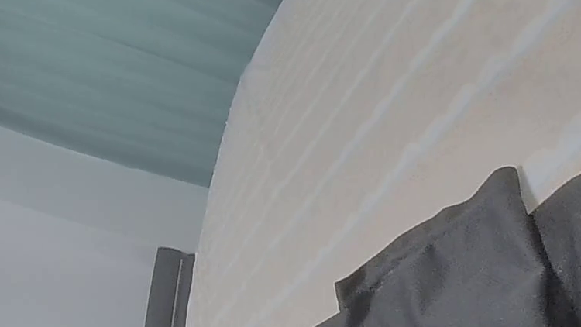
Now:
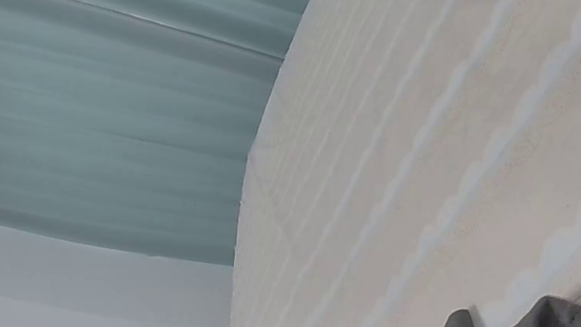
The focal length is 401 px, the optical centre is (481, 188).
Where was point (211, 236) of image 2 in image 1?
[193, 156]
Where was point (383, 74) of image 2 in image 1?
out of view
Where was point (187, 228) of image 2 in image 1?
[169, 145]
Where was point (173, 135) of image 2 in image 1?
[169, 48]
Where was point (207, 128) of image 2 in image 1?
[205, 45]
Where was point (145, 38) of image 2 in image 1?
out of view
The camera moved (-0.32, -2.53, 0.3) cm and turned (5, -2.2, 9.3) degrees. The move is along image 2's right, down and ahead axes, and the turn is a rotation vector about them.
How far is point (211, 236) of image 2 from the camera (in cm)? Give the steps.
Match in image 1: (193, 156)
Lens distortion: too large to triangulate
Estimated depth ≈ 217.9 cm
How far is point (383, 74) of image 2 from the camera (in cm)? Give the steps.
Match in image 1: out of view, so can't triangulate
Estimated depth ≈ 40.7 cm
